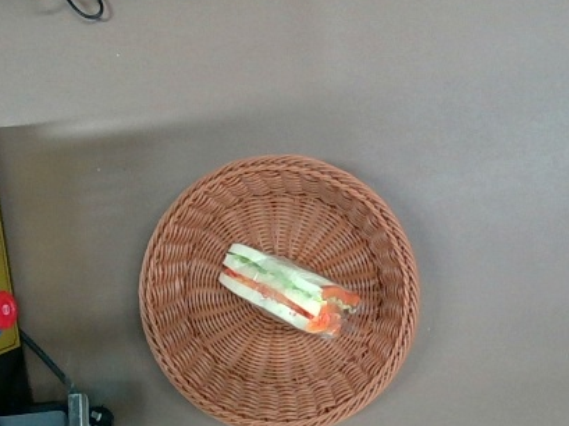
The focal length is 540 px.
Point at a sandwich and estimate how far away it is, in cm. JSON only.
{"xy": [284, 288], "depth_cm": 52.0}
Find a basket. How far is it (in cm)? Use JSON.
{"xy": [206, 376], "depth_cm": 59.8}
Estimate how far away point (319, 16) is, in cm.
59.5
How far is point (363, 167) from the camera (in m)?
0.604
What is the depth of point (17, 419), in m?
0.563
